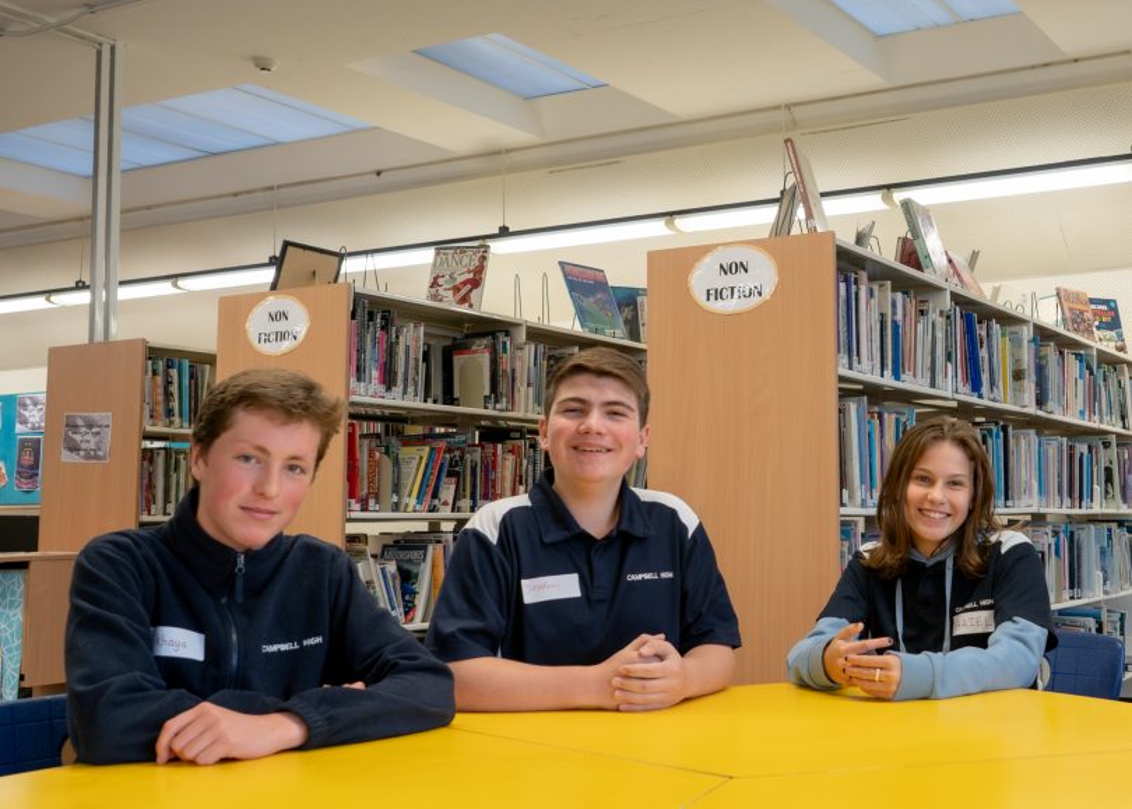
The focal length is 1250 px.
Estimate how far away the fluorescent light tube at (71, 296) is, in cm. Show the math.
Endpoints: (49, 301), (90, 296)
Physical span ≈ 36.8 cm
Span in the image = sqrt((90 - 49)^2 + (301 - 296)^2) = 41 px
Depth = focal length * physical span / span in the image = 1250 * 36.8 / 41 = 1122.0 cm
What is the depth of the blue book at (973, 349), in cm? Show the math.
Endpoints: (968, 312), (976, 395)
Physical span ≈ 32.1 cm
Span in the image = sqrt((976 - 968)^2 + (395 - 312)^2) = 83 px
Depth = focal length * physical span / span in the image = 1250 * 32.1 / 83 = 483.4 cm
